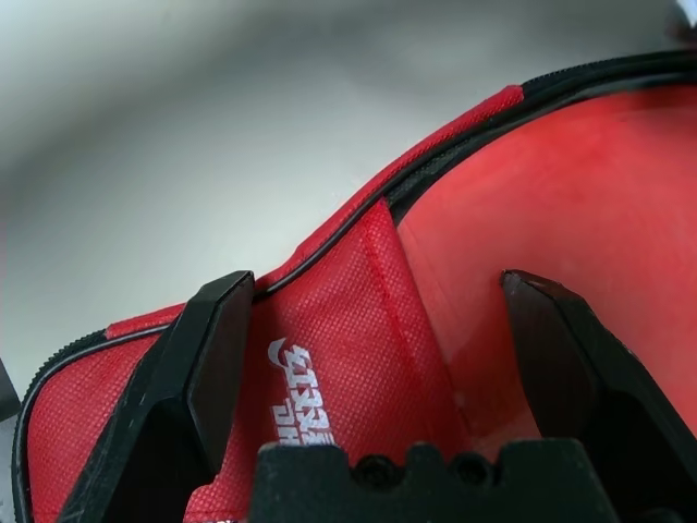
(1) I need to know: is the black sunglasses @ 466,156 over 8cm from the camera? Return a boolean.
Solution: The camera can't see the black sunglasses from here.
